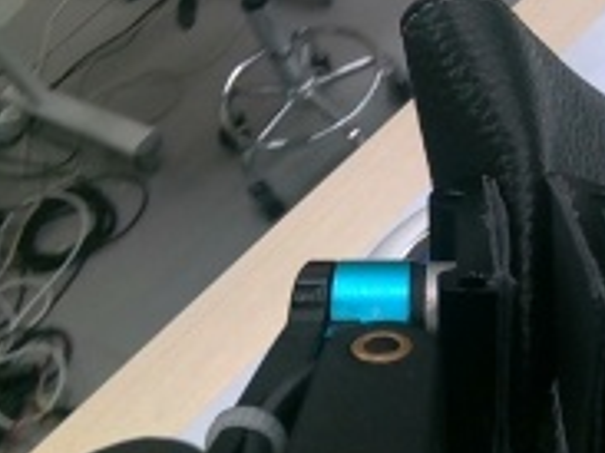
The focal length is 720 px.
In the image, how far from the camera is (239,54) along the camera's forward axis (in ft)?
5.600

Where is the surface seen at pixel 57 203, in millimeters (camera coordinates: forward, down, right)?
(1592, -47, -481)

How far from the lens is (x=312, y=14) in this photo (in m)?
1.685

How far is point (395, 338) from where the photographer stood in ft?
0.253

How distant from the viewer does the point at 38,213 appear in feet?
5.206

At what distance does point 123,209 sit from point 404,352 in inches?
58.47

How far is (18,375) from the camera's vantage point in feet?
4.426

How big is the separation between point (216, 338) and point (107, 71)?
5.163ft

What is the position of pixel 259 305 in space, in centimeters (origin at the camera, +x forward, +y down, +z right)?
(40.1, 4.3, -2.1)

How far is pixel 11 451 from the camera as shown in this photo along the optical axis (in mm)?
1261

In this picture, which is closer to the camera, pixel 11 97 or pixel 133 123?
pixel 133 123

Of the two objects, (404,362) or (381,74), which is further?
(381,74)

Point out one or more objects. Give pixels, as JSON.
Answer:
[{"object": "black textured leather wallet", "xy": [573, 166]}]

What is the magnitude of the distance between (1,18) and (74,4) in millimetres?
231

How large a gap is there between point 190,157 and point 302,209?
3.726 feet

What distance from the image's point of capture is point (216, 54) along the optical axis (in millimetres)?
1739

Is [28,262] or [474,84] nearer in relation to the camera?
[474,84]

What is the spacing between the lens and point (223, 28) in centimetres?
180.4
